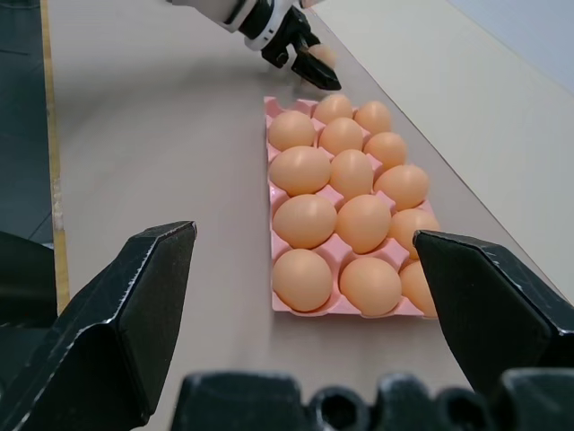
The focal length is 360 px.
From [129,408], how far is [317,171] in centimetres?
23.4

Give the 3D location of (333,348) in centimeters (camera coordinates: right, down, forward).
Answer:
(3.5, 9.2, 24.1)

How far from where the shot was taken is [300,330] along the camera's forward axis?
0.803ft

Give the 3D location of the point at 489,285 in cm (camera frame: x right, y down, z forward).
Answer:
(4.1, 1.4, 7.0)

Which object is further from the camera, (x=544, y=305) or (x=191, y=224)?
(x=191, y=224)

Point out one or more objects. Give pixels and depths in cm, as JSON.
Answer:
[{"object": "carton", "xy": [274, 202], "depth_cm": 27.4}]

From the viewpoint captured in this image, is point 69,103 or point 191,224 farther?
point 69,103

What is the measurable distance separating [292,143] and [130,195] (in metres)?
0.144

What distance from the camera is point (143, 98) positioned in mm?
372

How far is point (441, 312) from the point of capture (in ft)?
0.294

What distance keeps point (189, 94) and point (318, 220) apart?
23.4 centimetres

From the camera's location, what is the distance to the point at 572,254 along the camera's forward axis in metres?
0.348

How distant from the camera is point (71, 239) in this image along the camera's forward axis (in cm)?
25.3

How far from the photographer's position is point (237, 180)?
32.5 centimetres

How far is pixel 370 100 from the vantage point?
46.0cm

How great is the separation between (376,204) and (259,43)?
0.776 feet

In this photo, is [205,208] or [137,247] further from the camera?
[205,208]

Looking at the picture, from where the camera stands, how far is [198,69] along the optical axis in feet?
1.409
